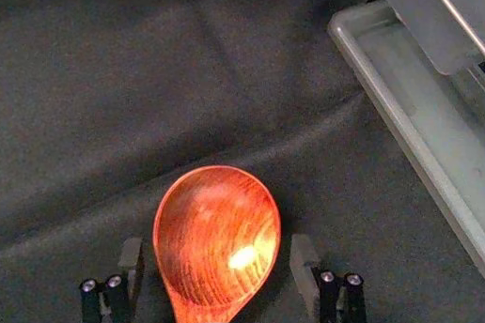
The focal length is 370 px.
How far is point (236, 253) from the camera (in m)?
0.184
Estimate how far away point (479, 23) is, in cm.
16.2
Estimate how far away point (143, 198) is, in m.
0.213
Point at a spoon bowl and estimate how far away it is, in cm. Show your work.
Location: (216, 239)
Endpoints: (154, 253), (281, 235)
Apparent span = √((281 − 154)² + (253 − 235)²) = 128 px
Physical span ≈ 6.3 cm
Depth = focal length × physical span ÷ apparent span = 370 × 6.3 ÷ 128 = 18.2 cm
